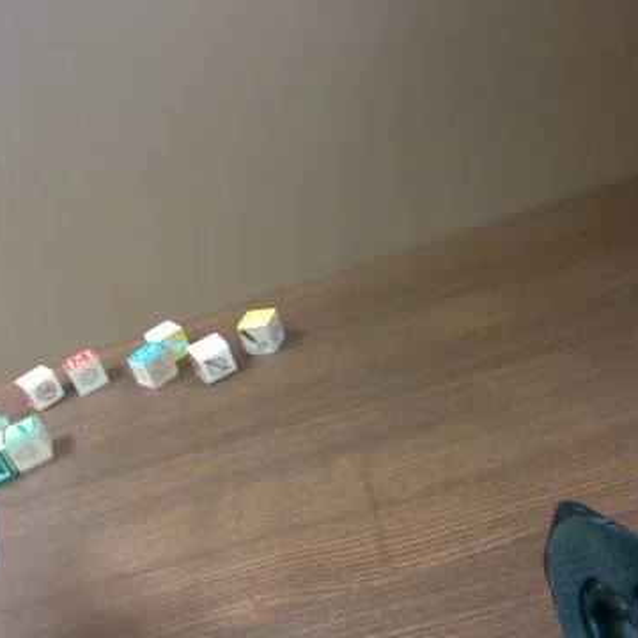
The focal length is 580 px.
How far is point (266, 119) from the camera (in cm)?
56.1
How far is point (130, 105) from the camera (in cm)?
54.3
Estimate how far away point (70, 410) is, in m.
0.547
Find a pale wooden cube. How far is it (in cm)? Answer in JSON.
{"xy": [213, 362], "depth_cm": 50.6}
